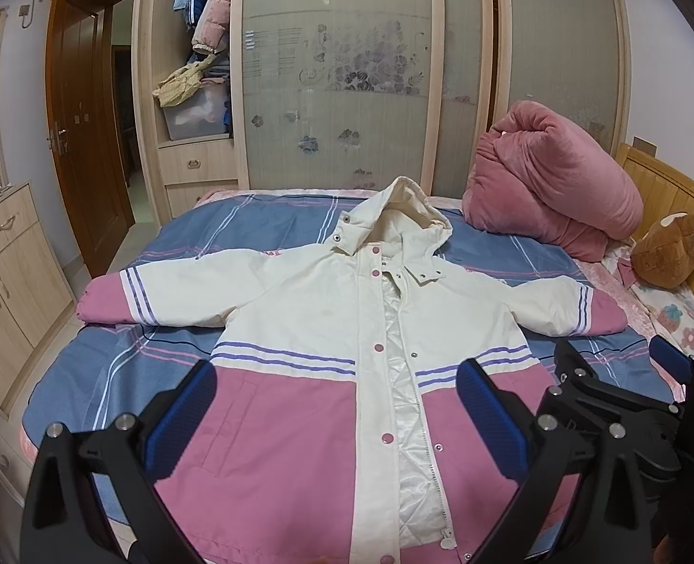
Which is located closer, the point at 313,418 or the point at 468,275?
the point at 313,418

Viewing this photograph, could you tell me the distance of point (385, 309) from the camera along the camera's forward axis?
0.534 meters

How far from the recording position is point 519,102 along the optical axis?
29.21 inches

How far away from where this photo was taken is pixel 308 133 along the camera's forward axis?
1014 millimetres

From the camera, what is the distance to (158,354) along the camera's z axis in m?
0.399

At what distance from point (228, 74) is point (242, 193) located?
20.74 inches

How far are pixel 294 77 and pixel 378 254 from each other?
78.2cm

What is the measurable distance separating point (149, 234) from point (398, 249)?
1913 millimetres

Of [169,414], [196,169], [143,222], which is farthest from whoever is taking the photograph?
[143,222]

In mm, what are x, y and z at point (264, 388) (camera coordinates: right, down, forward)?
(-107, 140, 353)

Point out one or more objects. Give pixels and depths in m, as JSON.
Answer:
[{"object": "blue plaid bed", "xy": [250, 223], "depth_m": 0.795}, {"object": "cream-and-pink hooded jacket", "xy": [316, 346], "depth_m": 0.434}]

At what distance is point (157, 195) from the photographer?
3.795 feet

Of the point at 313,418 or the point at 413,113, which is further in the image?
the point at 413,113

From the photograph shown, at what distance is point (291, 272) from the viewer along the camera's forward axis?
0.547 m

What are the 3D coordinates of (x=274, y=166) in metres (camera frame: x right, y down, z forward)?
(-0.290, -0.466, 1.092)

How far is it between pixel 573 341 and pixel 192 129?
1.530 meters

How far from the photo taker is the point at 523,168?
28.14 inches

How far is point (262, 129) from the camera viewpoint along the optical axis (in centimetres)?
99.7
